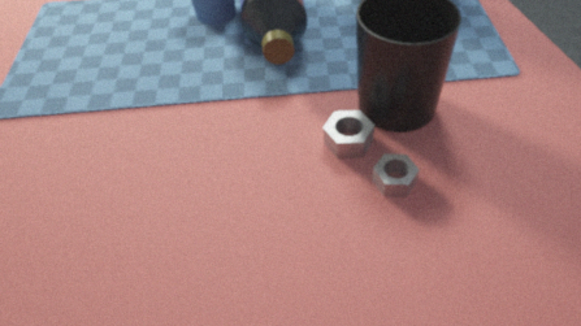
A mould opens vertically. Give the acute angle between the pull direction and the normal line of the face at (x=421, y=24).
around 88°
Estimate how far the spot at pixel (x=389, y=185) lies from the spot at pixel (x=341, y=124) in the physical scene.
around 8.0 cm
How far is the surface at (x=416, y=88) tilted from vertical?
around 3°
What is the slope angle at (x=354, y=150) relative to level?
around 90°
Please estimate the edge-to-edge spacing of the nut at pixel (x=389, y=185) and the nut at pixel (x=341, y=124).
around 2.0 cm
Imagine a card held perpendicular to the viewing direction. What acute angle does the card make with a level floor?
around 41°
